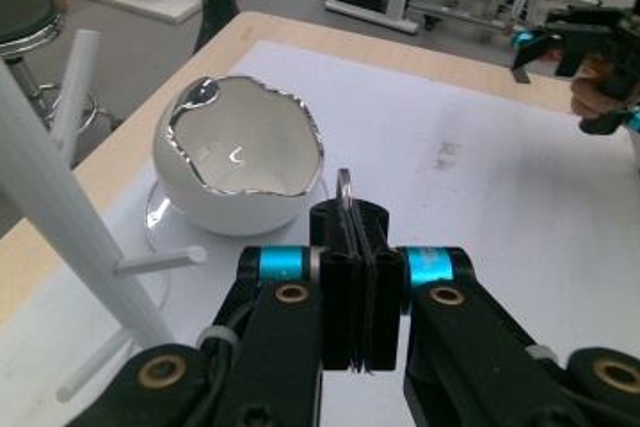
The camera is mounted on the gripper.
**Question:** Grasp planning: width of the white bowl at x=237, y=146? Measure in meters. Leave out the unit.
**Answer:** 0.130

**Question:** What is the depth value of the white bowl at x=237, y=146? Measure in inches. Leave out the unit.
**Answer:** 13.6

